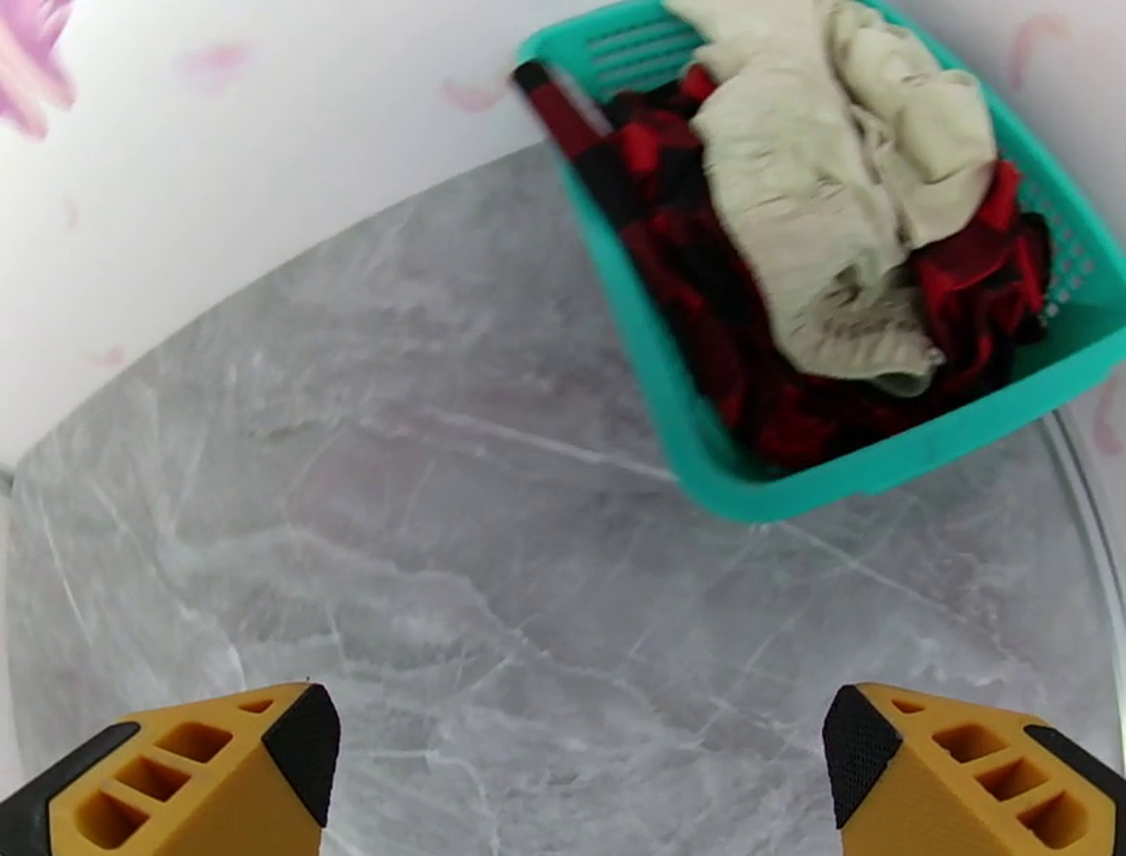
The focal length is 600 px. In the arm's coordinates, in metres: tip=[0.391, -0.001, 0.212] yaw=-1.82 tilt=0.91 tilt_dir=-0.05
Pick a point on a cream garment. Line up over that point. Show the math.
Cream garment: at (802, 209)
Where the gripper would land: (687, 688)
Gap right in the picture ~ 0.071 m
Gap up in the picture ~ 0.176 m
Picture right, in the arm's axes = (cos(yaw), sin(yaw)) = (cos(-1.82), sin(-1.82)) = (-0.247, -0.969)
Picture up, in the arm's axes = (-sin(yaw), cos(yaw)) = (0.969, -0.247)
Move = gap right * picture right + gap up * picture up = 0.071 * (-0.247, -0.969) + 0.176 * (0.969, -0.247) = (0.153, -0.112) m
Target = tip + move = (0.391, -0.001) + (0.153, -0.112) = (0.544, -0.113) m
Length of the move = sqrt(0.153**2 + (-0.112)**2) = 0.190 m
Lined up before the move (within 0.02 m)? 0.190 >= 0.02, so no
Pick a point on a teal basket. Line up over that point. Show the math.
Teal basket: at (627, 45)
Where the gripper would land: (687, 688)
Gap right in the picture ~ 0.005 m, ignoring height (the point only appears left of the landing spot because of the viewpoint)
Gap up in the picture ~ 0.395 m
Picture right, in the arm's axes = (cos(yaw), sin(yaw)) = (cos(-1.82), sin(-1.82)) = (-0.247, -0.969)
Picture up, in the arm's axes = (-sin(yaw), cos(yaw)) = (0.969, -0.247)
Move = gap right * picture right + gap up * picture up = 0.005 * (-0.247, -0.969) + 0.395 * (0.969, -0.247) = (0.382, -0.102) m
Target = tip + move = (0.391, -0.001) + (0.382, -0.102) = (0.773, -0.103) m
Length of the move = sqrt(0.382**2 + (-0.102)**2) = 0.395 m
Lined up before the move (within 0.02 m)? 0.395 >= 0.02, so no
